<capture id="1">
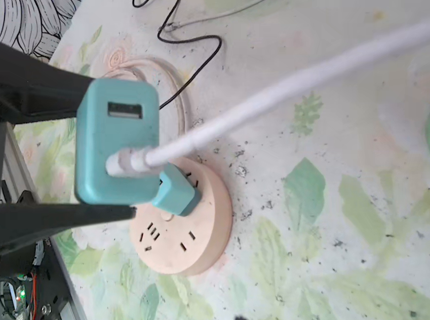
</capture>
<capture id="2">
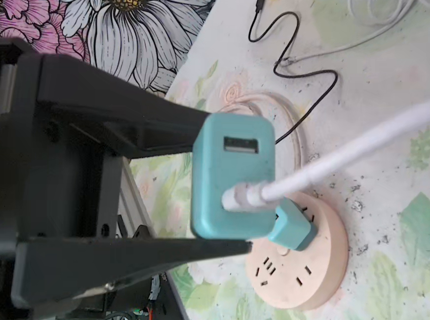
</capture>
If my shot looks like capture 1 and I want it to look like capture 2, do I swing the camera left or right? left
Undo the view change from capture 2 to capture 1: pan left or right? left
